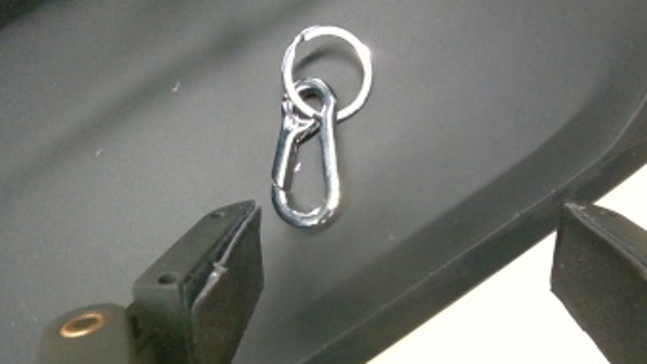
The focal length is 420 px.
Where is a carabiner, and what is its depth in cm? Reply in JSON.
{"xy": [297, 127], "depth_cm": 14.3}
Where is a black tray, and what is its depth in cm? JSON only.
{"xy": [548, 69], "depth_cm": 15.3}
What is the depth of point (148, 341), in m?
0.065
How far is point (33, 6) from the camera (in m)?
0.136
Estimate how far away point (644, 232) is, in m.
0.081
